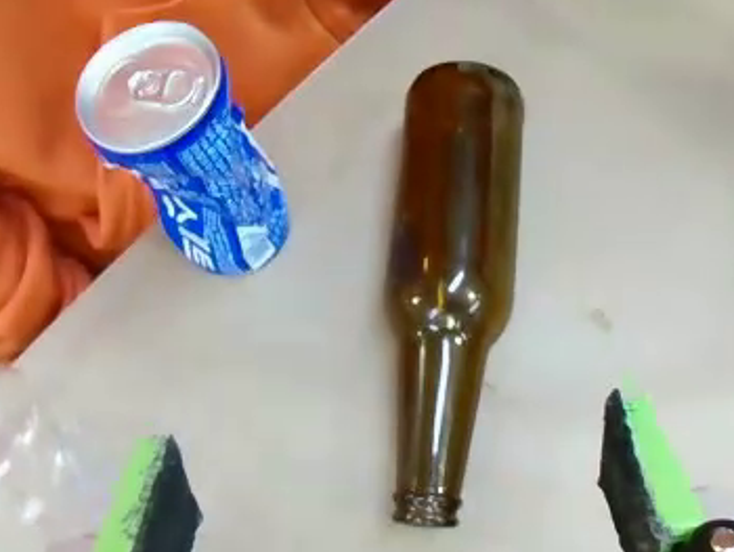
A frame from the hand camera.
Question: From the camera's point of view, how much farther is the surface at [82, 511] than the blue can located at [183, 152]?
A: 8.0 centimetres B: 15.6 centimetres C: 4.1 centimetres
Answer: A

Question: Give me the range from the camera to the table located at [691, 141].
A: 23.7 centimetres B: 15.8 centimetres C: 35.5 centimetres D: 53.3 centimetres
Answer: C

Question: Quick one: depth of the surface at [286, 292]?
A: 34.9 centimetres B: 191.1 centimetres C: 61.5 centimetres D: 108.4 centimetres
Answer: A

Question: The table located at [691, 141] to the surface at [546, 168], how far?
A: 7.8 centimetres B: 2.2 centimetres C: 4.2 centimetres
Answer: A

